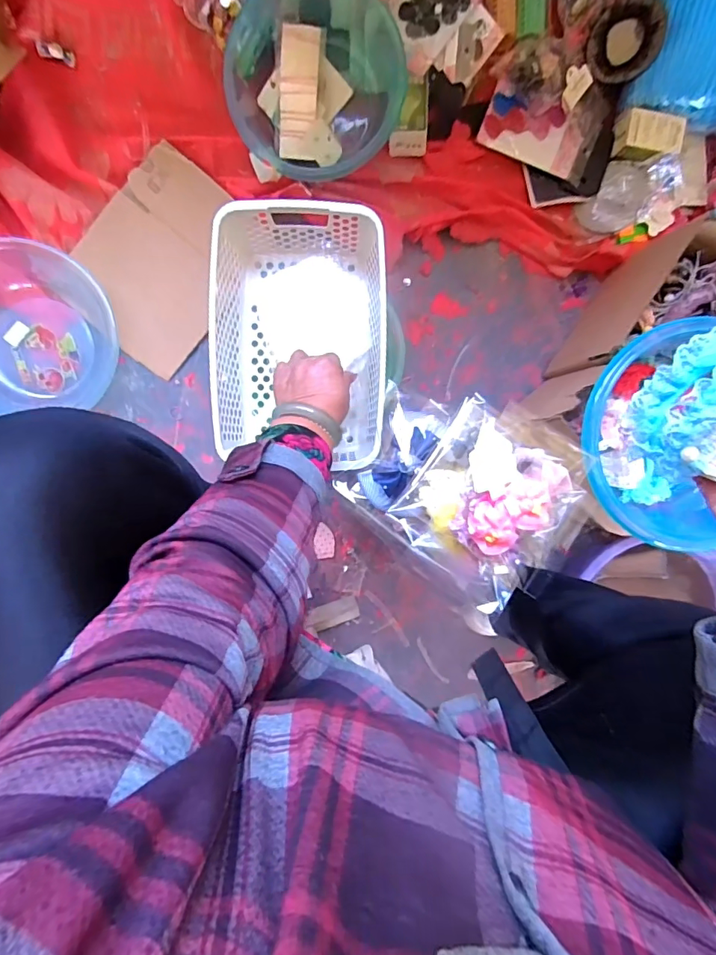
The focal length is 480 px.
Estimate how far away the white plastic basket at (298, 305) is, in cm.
58.9
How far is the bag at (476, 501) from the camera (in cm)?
46.1
